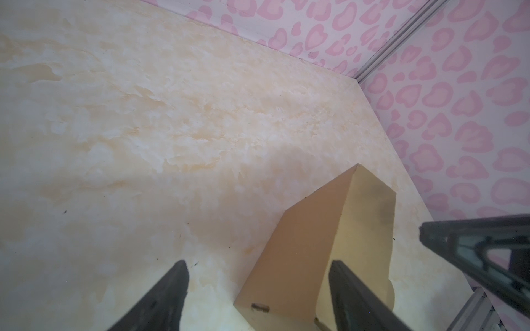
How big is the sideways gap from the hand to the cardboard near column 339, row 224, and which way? Right: 6.7 cm.
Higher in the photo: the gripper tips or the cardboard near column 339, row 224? The cardboard near column 339, row 224.
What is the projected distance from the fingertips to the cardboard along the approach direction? 5.2 cm.
